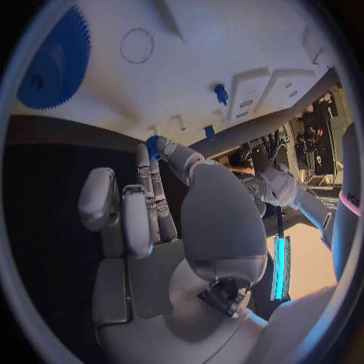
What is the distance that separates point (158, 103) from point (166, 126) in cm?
5.6

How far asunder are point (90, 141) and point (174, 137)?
15.9cm

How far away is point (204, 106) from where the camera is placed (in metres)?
0.138

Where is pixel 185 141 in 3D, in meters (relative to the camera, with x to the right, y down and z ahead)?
(0.017, -0.083, 0.252)

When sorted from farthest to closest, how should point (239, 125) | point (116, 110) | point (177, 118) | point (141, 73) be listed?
point (239, 125), point (177, 118), point (116, 110), point (141, 73)

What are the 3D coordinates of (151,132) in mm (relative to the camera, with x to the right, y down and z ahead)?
(-47, -67, 161)

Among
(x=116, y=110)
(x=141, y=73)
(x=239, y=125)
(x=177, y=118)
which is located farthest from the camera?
(x=239, y=125)

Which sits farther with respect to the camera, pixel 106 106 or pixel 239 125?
pixel 239 125

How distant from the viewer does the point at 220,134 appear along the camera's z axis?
28.6 centimetres

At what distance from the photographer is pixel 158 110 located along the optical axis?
11.8 centimetres

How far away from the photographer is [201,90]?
0.105m

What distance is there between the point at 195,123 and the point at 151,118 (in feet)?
0.299

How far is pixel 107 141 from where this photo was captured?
0.467 ft

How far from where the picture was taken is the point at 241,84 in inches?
3.59

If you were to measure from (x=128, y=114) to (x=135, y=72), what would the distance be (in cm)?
4.8

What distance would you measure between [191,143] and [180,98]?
177mm

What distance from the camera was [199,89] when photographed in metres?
0.103

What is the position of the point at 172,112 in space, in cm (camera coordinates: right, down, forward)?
(-0.9, -7.9, 13.2)

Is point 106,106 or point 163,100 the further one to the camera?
point 163,100

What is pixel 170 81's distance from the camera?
8.3 centimetres

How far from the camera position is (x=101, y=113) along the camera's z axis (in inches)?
3.17

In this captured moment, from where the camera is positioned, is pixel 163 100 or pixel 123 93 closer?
pixel 123 93

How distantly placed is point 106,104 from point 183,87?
0.275ft
